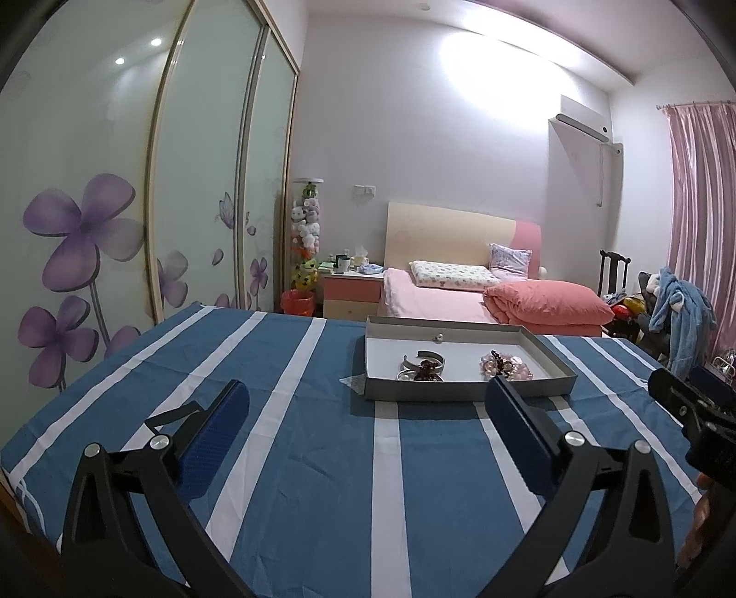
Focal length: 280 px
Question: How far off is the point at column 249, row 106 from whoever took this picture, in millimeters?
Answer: 1261

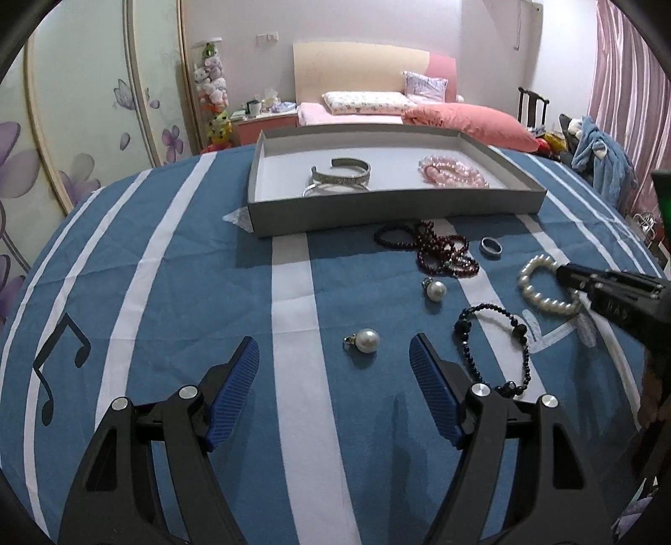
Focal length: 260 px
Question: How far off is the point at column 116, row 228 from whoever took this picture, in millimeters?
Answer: 226

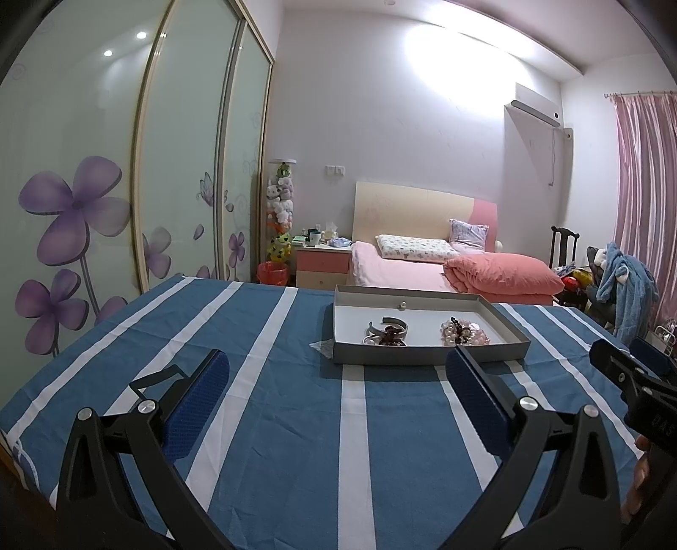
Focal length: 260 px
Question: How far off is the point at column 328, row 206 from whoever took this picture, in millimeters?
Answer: 2329

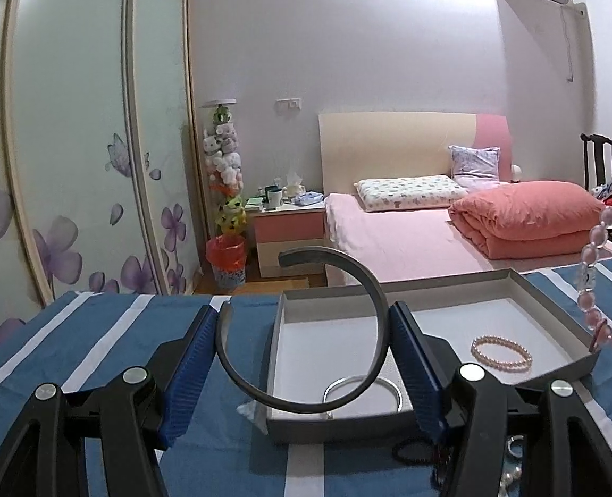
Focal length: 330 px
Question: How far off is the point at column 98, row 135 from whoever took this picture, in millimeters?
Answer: 1067

